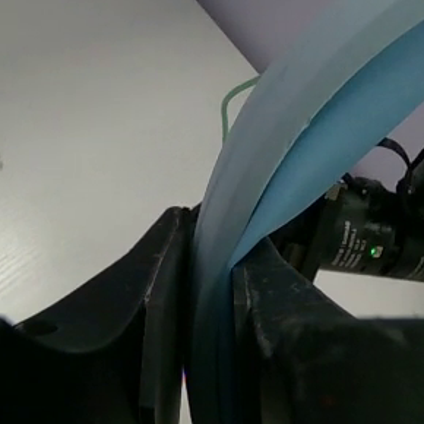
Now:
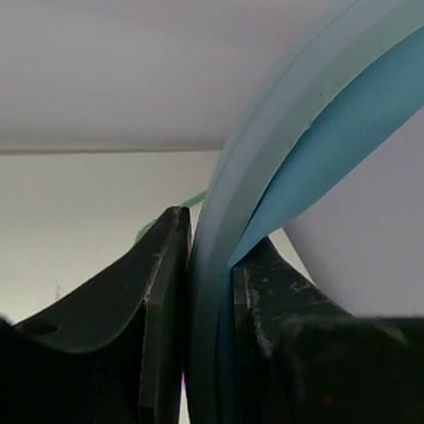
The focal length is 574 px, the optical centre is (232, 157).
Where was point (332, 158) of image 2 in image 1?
moved
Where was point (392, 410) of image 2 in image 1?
on the gripper
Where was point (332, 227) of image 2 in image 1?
[281, 25]
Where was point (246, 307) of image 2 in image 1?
on the gripper
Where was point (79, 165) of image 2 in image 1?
out of view
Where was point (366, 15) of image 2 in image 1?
moved
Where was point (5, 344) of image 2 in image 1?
on the gripper
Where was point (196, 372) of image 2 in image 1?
on the gripper
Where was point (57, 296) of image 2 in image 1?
[0, 164]
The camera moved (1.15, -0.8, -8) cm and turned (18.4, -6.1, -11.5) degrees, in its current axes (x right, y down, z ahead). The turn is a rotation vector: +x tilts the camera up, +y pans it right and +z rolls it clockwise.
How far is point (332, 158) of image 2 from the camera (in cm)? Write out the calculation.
Match in image 1: it moved, so can't triangulate
Depth ~ 11.3 cm
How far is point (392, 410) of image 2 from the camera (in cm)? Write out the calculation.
Match in image 1: it moves with the camera, so can't triangulate
Depth ~ 3.0 cm
